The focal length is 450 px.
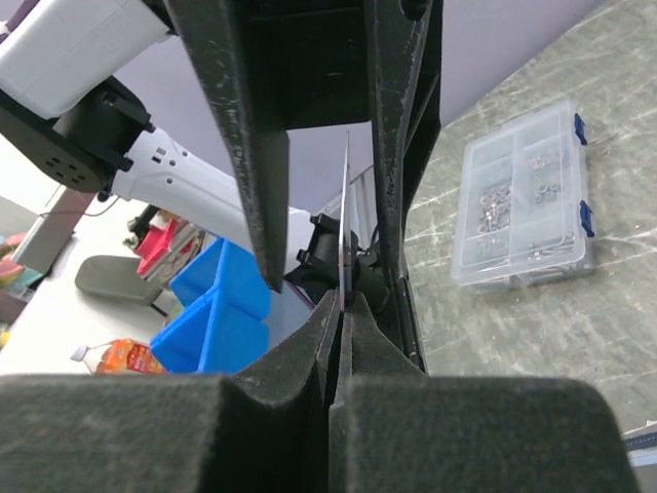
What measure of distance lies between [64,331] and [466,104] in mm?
2643

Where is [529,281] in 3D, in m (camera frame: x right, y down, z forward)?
(0.203, 0.036, 0.435)

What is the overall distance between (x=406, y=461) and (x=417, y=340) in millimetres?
495

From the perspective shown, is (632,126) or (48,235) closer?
(632,126)

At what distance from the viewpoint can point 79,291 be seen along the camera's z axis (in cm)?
283.6

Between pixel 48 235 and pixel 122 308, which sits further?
pixel 122 308

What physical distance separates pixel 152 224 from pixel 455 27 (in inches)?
45.32

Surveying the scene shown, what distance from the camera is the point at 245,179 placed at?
5.38 inches

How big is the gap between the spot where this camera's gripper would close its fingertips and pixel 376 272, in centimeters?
46.6

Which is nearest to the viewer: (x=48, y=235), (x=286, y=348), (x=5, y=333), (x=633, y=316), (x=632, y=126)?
(x=286, y=348)

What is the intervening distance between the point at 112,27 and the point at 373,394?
1.057 ft

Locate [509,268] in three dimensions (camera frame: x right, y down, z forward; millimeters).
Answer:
(173, 21, 414)

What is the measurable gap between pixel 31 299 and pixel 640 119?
10.252 feet

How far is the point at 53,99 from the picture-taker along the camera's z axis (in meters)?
0.358

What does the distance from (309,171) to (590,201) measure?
48.3 cm

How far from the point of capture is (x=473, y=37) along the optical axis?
631mm

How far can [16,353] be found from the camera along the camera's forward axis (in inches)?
93.27

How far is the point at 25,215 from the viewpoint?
295.2cm

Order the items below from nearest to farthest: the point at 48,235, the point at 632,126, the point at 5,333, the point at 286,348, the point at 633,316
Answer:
the point at 286,348, the point at 633,316, the point at 632,126, the point at 48,235, the point at 5,333

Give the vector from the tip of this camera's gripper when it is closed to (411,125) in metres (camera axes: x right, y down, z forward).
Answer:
(0.024, -0.060, 0.006)

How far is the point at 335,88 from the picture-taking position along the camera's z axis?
17.2 centimetres

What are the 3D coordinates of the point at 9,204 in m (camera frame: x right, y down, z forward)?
(-1.979, -0.260, 2.908)

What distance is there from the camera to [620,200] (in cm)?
40.5

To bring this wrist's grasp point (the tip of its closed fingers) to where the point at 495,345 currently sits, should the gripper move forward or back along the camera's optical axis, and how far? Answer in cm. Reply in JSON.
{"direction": "forward", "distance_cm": 27.7}

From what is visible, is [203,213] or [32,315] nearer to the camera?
[203,213]

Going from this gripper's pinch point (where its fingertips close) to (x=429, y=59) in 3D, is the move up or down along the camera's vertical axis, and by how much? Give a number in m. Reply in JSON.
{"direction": "up", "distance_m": 0.085}

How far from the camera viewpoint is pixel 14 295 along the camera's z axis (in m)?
2.750
